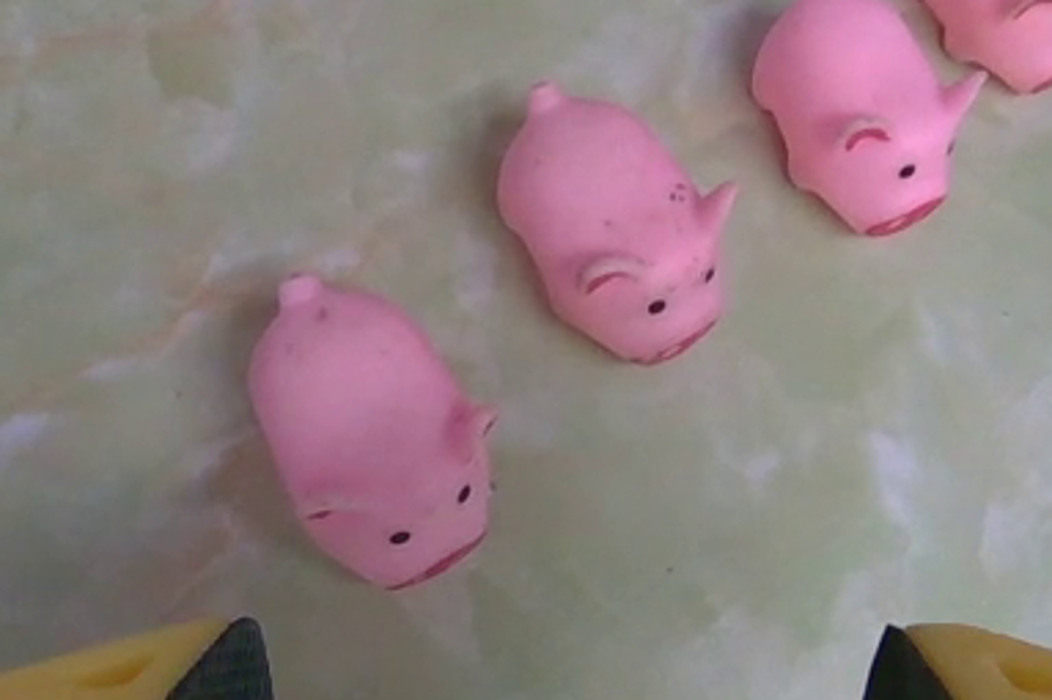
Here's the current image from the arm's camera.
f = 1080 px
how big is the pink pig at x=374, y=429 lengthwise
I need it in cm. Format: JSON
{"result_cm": 4.6}
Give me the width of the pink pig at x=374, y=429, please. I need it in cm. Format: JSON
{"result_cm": 3.0}
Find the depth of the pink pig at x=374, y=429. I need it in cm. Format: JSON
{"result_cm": 15.8}
